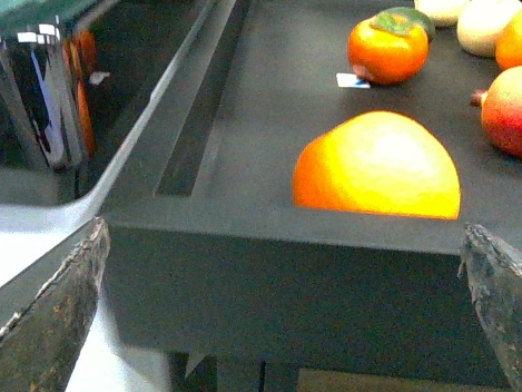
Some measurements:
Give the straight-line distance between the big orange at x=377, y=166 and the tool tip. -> Something like 12.8 cm.
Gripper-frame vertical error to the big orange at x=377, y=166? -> Go 4.9 cm down.
